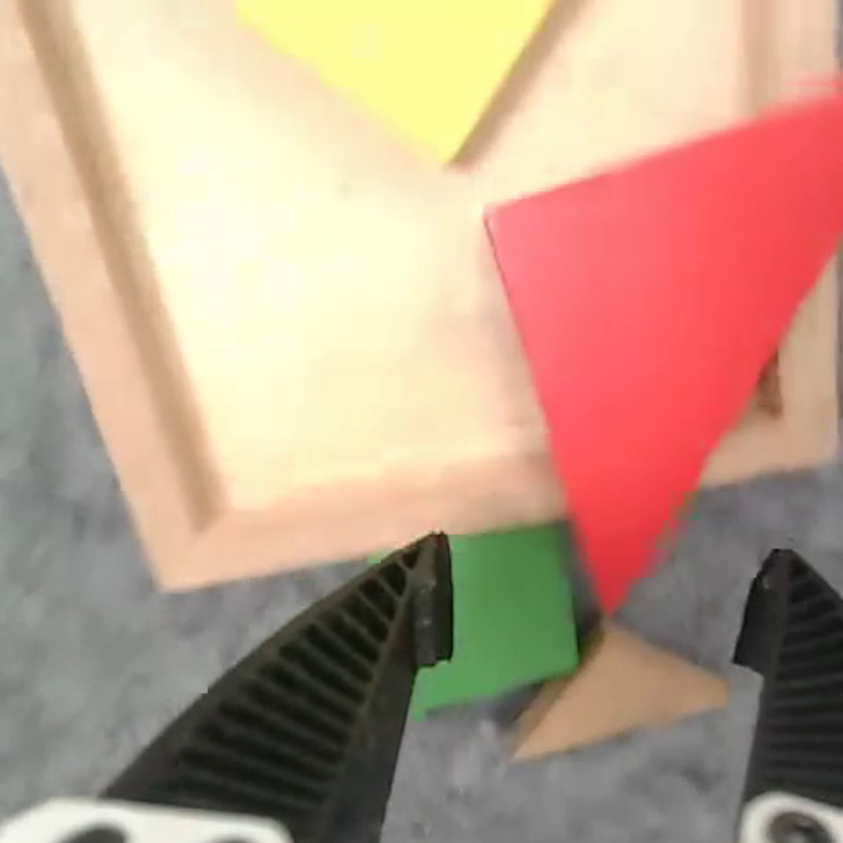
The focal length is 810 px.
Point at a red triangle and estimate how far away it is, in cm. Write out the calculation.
Location: (679, 307)
Edges: (536, 194), (780, 339)
Apparent size = √((780 − 536)² + (339 − 194)²) = 284 px
True size ≈ 4.4 cm
Distance = focal length × true size ÷ apparent size = 810 × 4.4 ÷ 284 = 12.5 cm
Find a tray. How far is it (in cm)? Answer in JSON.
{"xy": [333, 515], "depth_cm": 13.9}
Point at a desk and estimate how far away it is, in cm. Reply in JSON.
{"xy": [27, 686], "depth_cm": 15.3}
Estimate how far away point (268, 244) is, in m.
0.13
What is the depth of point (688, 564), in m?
0.16
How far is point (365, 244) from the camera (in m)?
0.13
